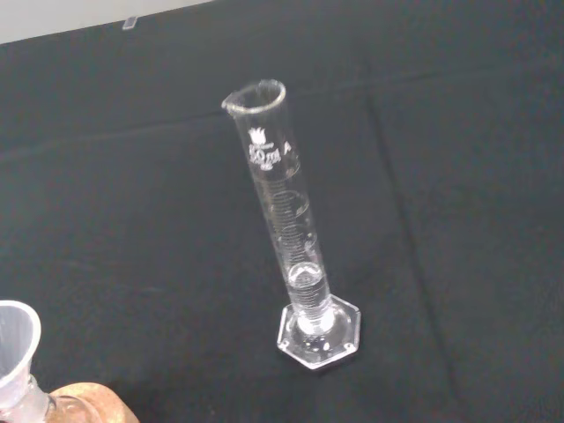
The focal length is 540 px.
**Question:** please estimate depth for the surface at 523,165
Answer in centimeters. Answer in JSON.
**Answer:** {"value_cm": 46.6}

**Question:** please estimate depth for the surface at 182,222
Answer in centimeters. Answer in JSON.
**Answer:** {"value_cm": 49.7}

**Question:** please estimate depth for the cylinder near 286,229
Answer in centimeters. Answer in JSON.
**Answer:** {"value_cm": 30.5}

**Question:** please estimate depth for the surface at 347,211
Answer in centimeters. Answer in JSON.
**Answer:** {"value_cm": 46.7}

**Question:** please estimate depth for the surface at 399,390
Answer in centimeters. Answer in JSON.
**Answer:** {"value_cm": 34.1}

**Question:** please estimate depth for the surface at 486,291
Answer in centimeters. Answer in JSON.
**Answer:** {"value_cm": 38.1}

